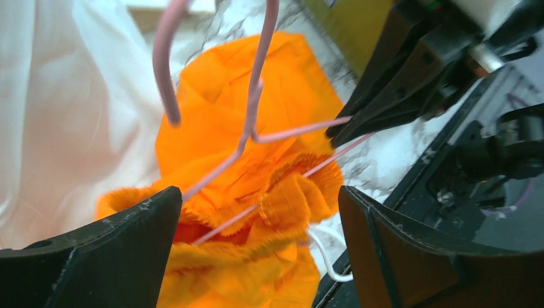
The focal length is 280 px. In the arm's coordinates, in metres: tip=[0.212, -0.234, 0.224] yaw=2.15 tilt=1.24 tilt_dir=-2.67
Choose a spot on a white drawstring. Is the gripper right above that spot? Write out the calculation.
White drawstring: pixel (342, 278)
Going straight down, the gripper lands at: (218, 230)
Offset right in the picture ≈ 0.166 m
Offset up in the picture ≈ -0.059 m
Picture right, in the arm's axes = (cos(yaw), sin(yaw)) = (cos(2.15), sin(2.15)) = (-0.547, 0.837)
Picture up, in the arm's axes = (-sin(yaw), cos(yaw)) = (-0.837, -0.547)
Move = offset right · picture right + offset up · picture up = 0.166 · (-0.547, 0.837) + (-0.059) · (-0.837, -0.547) = (-0.041, 0.171) m
New position = tip + move = (0.212, -0.234) + (-0.041, 0.171) = (0.171, -0.063) m
Distance to move = √((-0.041)² + 0.171²) = 0.176 m
Lined up (within 0.02 m)? 0.176 ≥ 0.02, so no
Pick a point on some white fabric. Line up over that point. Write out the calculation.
White fabric: pixel (78, 83)
Going straight down, the gripper lands at: (218, 230)
Offset right in the picture ≈ -0.123 m
Offset up in the picture ≈ 0.088 m
Picture right, in the arm's axes = (cos(yaw), sin(yaw)) = (cos(2.15), sin(2.15)) = (-0.547, 0.837)
Picture up, in the arm's axes = (-sin(yaw), cos(yaw)) = (-0.837, -0.547)
Move = offset right · picture right + offset up · picture up = -0.123 · (-0.547, 0.837) + 0.088 · (-0.837, -0.547) = (-0.006, -0.151) m
New position = tip + move = (0.212, -0.234) + (-0.006, -0.151) = (0.206, -0.385) m
Distance to move = √((-0.006)² + (-0.151)²) = 0.151 m
Lined up already (within 0.02 m)? 0.151 ≥ 0.02, so no
